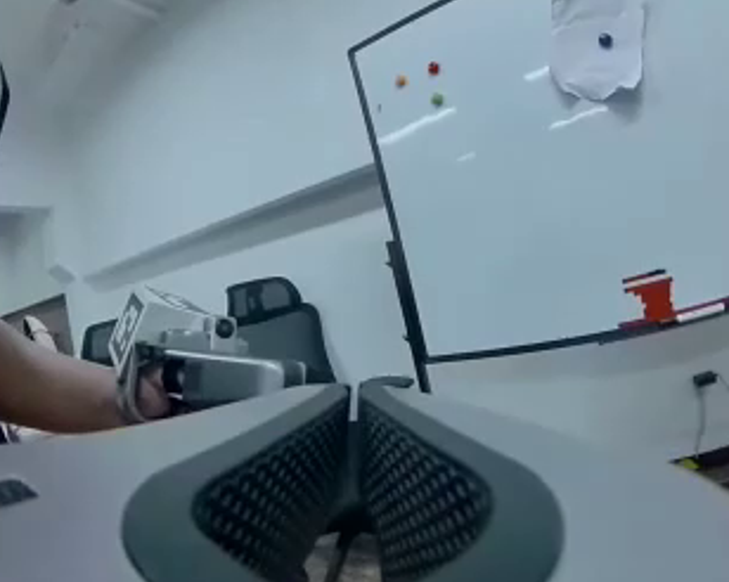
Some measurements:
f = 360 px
Q1. Say the depth of the red eraser at <647, 301>.
A1. 646 mm.

Q2. Say the depth of the large white whiteboard at <552, 216>.
A2. 702 mm.

Q3. Say the depth of the dark round magnet at <607, 41>.
A3. 544 mm.

Q4. Say the depth of the point at <375, 36>.
A4. 794 mm.

Q5. Say the depth of the point at <221, 29>.
A5. 1477 mm.

Q6. Say the depth of the point at <124, 88>.
A6. 1913 mm.

